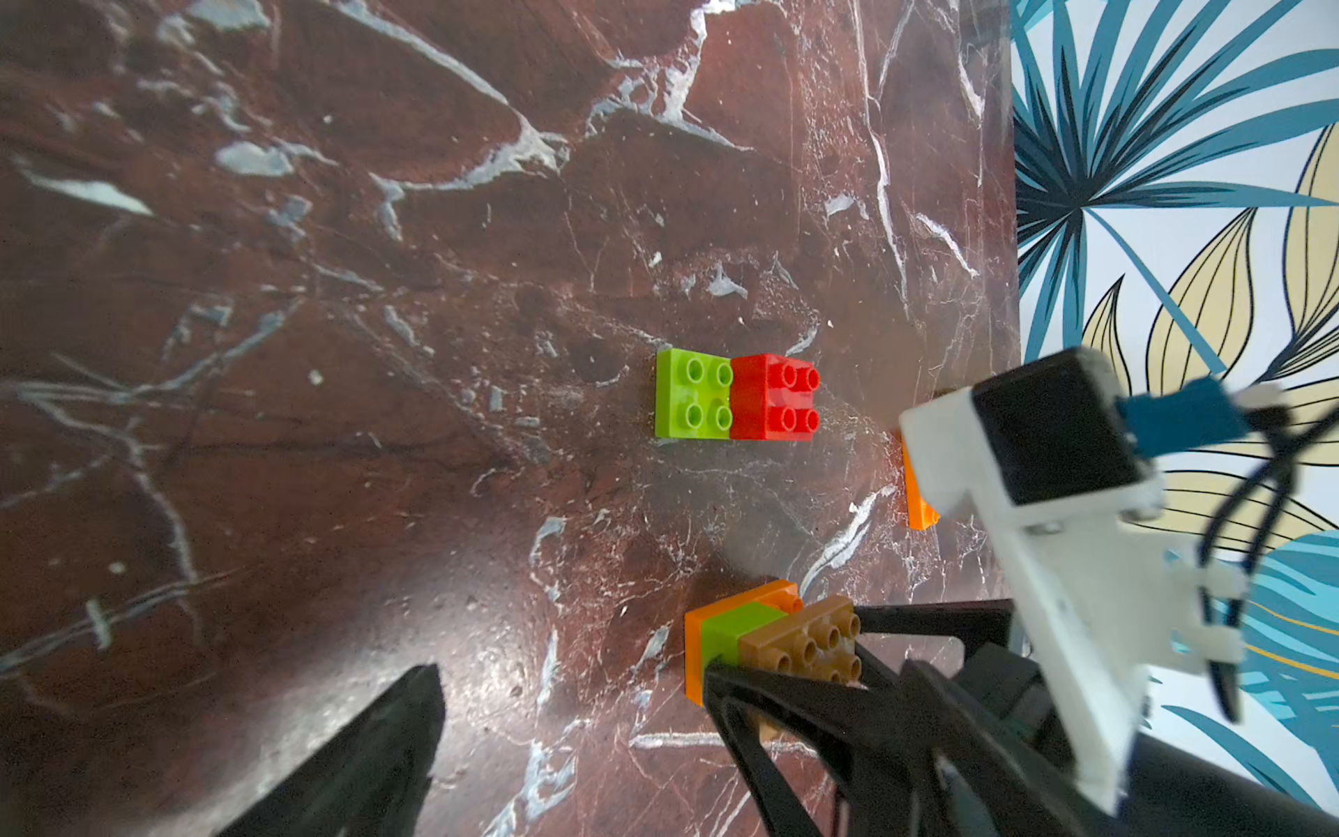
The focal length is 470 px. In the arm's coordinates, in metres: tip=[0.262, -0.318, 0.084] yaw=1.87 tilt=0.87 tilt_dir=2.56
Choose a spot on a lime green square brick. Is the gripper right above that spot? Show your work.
Lime green square brick: pixel (694, 376)
Spot straight below the gripper: (520, 597)
Error right in the image ≈ 0.064 m
Error up in the image ≈ 0.069 m
Image right, in the arm's axes = (cos(yaw), sin(yaw)) = (cos(1.87), sin(1.87)) = (-0.295, 0.956)
Image up, in the arm's axes = (-sin(yaw), cos(yaw)) = (-0.956, -0.295)
Move = error right × image right + error up × image up = 0.064 × (-0.295, 0.956) + 0.069 × (-0.956, -0.295) = (-0.085, 0.041) m
Goal = tip + move = (0.262, -0.318) + (-0.085, 0.041) = (0.177, -0.277) m
Length of the move = √((-0.085)² + 0.041²) = 0.094 m
Lined up (within 0.02 m)? 0.094 ≥ 0.02, so no
